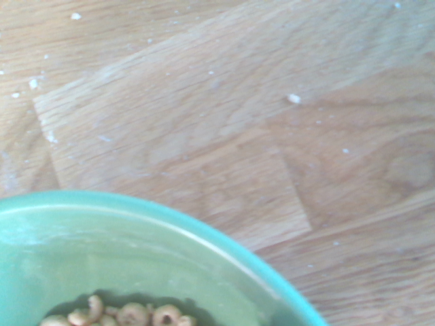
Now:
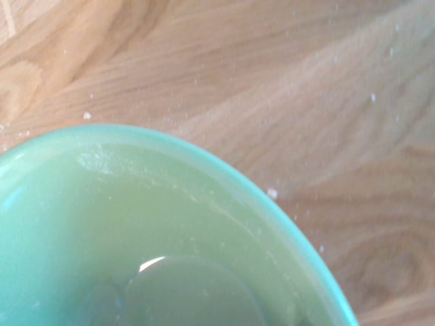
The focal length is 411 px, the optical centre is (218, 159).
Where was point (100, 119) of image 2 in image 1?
[92, 22]
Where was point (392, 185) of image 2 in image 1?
[415, 87]
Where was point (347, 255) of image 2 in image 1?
[371, 155]
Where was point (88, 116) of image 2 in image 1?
[77, 18]
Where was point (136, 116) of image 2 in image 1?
[138, 19]
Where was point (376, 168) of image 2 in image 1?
[400, 71]
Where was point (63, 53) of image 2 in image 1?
out of view
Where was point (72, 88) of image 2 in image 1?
out of view
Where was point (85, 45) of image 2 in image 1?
out of view
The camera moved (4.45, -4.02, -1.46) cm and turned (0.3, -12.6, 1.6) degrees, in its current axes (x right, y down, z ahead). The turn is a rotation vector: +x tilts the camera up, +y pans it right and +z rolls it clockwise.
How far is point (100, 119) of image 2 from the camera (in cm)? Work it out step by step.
Match in image 1: (92, 22)
Lens distortion: small
With the camera's turn undone = (92, 22) rotated by (-0.3, 12.6, -1.6) degrees = (183, 32)
Parallax in y = 32 - 119 = -87 px
Pixels from centre = 32 - 159 = -127 px
Depth = (focal length * move down - pixels from centre * move ahead) / parallax = (411 * (-4.02) - (-127) * (-1.46)) / (-87) = (-1652.22 - 185.42) / (-87) = -1837.64 / (-87) = 21.1 cm
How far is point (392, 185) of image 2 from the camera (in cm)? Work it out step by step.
Match in image 1: (415, 87)
Lens distortion: small
With the camera's turn undone = (415, 87) rotated by (-0.3, 12.6, -1.6) degrees = (539, 71)
Parallax in x = 539 - 392 = 147 px
Pixels from centre = 539 - 218 = 321 px
Depth = (focal length * move right - pixels from centre * move ahead) / parallax = (411 * 4.45 - 321 * (-1.46)) / 147 = (1828.95 - (-468.66)) / 147 = 2297.61 / 147 = 15.6 cm
